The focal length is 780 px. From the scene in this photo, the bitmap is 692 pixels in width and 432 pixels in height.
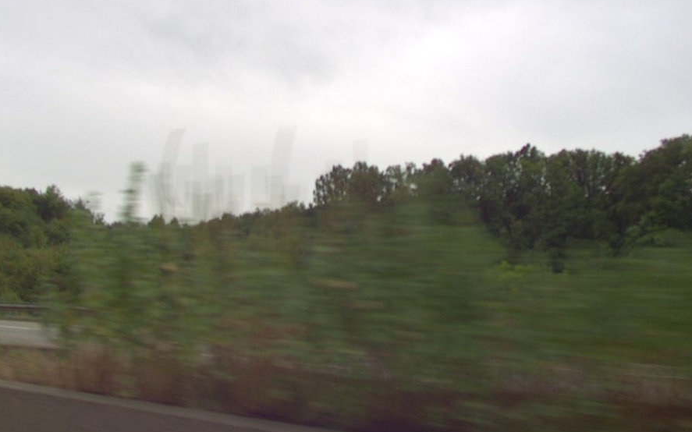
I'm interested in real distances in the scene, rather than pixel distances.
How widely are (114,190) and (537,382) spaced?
8.59ft

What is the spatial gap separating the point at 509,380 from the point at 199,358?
15073 millimetres

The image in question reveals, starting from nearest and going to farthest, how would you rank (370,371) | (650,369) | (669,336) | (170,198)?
1. (650,369)
2. (669,336)
3. (170,198)
4. (370,371)

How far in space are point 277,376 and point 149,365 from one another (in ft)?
10.2

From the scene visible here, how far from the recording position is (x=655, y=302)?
8.29 ft

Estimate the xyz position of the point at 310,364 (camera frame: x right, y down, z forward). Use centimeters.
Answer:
(-78, 307, 1643)

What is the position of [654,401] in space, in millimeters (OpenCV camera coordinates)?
(992, 587, 2623)

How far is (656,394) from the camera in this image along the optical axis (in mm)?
2623

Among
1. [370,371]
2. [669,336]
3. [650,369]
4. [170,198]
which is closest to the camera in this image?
[650,369]

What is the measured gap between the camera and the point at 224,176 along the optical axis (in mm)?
4187

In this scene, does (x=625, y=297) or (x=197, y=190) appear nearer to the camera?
(x=625, y=297)

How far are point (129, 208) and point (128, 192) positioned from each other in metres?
0.20

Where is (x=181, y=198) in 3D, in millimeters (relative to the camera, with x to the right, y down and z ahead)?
(-897, -96, 4159)

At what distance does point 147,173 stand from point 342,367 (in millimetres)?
12262

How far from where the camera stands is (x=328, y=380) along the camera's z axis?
13.2 meters

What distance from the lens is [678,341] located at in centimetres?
263

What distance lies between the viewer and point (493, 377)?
109 inches

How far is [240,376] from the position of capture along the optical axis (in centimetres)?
1348

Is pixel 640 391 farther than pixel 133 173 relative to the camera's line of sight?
No

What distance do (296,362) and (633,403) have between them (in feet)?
47.6

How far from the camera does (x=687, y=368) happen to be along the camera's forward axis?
8.26ft

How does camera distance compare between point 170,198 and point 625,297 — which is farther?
point 170,198

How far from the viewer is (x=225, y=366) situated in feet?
50.1
